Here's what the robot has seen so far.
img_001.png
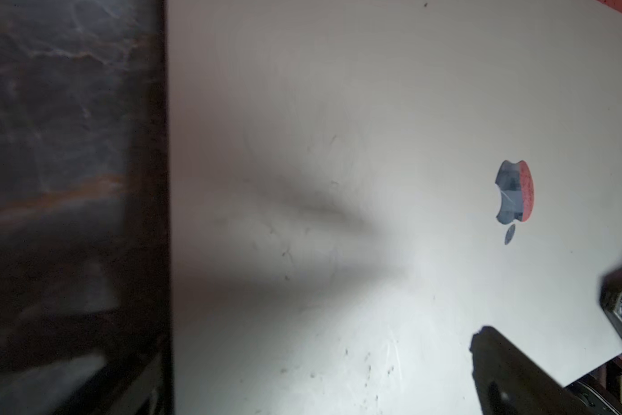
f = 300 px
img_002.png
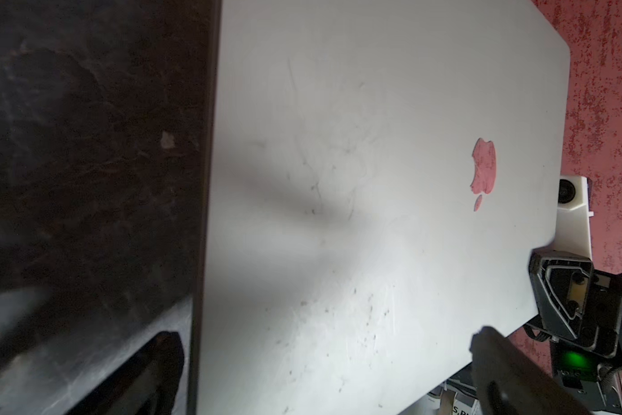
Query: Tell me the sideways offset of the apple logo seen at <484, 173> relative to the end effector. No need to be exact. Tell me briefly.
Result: Roughly 10 centimetres right for the apple logo seen at <484, 173>.
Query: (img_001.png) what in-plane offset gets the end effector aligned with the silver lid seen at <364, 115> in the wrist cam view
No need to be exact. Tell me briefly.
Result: 1 centimetre right and 6 centimetres up.
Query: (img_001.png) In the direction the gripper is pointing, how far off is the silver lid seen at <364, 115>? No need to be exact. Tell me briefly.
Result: 5 centimetres or so.
